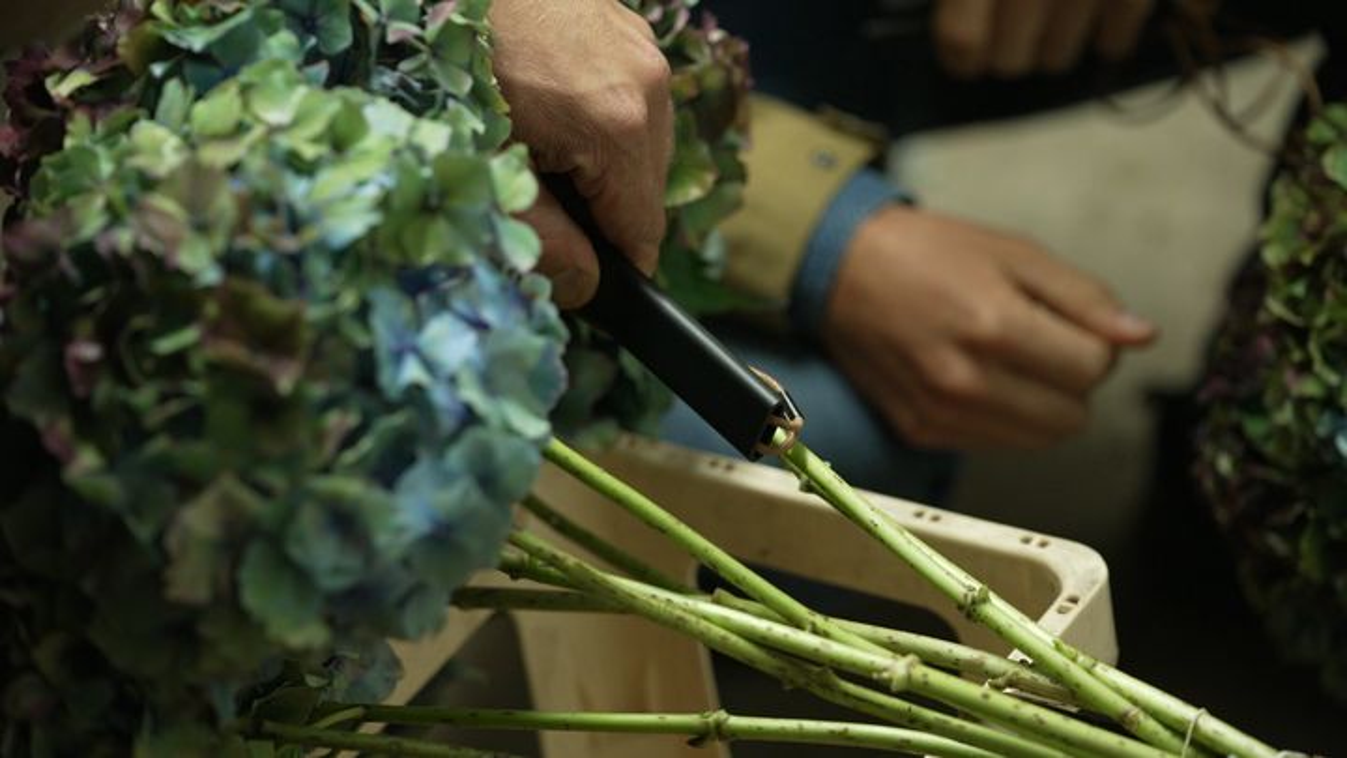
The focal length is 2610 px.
The cutting tool measures 2.3 cm across.
The camera sees the cutting tool at a depth of 91.8 cm.
